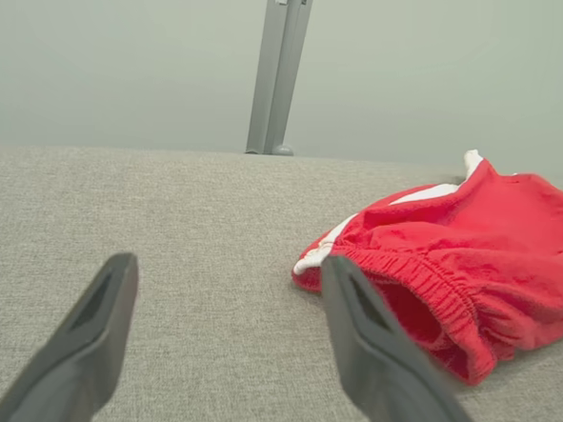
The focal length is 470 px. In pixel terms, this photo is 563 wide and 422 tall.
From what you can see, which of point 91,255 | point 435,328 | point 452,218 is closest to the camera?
point 435,328

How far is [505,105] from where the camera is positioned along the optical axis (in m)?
0.899

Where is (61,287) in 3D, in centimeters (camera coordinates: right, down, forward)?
(-12.2, 4.2, 24.5)

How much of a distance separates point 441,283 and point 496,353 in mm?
49

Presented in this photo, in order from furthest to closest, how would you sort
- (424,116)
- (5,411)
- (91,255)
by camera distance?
(424,116) → (91,255) → (5,411)

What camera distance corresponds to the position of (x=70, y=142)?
2.345 ft

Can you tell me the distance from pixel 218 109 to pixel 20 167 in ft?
1.406

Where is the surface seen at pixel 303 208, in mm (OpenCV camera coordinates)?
(17, -2, 371)

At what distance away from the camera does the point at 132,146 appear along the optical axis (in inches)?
29.33

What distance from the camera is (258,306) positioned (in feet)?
0.859

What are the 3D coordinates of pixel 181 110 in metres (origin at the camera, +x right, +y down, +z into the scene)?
(-0.159, -0.160, 0.741)

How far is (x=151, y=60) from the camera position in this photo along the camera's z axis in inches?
27.14

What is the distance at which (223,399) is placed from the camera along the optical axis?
20.7cm

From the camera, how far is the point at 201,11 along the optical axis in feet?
2.224

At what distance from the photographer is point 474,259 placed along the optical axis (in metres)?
0.245

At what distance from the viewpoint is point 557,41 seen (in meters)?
0.861

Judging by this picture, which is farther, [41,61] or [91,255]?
[41,61]

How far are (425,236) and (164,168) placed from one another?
8.90 inches

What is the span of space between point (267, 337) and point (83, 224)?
149mm

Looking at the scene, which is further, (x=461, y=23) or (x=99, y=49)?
(x=461, y=23)

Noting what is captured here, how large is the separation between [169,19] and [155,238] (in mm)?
477

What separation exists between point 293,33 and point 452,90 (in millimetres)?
305
